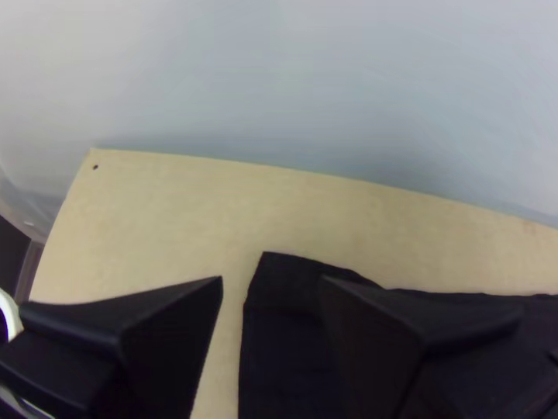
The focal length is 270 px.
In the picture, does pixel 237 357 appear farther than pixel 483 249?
No

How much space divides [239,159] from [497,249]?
0.322m

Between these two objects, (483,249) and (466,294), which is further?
(483,249)

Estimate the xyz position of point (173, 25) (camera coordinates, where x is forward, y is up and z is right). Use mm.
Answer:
(161, 145, -80)

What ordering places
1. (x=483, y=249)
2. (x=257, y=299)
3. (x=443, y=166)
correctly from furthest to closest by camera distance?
1. (x=443, y=166)
2. (x=483, y=249)
3. (x=257, y=299)

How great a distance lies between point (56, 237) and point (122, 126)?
142 mm

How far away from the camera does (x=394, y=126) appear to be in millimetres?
238

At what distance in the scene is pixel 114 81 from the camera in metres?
0.203

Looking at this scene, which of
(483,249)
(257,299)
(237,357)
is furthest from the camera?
(483,249)

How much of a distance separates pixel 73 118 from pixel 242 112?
8.34 inches

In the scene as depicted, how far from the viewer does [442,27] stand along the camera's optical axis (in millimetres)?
141

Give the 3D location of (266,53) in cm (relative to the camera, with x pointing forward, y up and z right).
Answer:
(18.6, 12.4, -0.9)

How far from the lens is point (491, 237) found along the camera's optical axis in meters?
0.242

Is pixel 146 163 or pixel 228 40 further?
pixel 146 163

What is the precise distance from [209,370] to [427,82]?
0.293m

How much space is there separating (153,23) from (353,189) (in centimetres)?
23.6

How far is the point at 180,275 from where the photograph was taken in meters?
0.201

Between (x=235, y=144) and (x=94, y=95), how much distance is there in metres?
0.169

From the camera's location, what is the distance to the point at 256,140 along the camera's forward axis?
0.268 meters

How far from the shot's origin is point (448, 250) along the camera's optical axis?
230 mm

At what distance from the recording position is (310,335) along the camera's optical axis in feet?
0.607

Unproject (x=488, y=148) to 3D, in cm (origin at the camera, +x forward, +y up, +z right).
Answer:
(23.7, 7.2, 24.7)

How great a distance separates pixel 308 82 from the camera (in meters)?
0.208
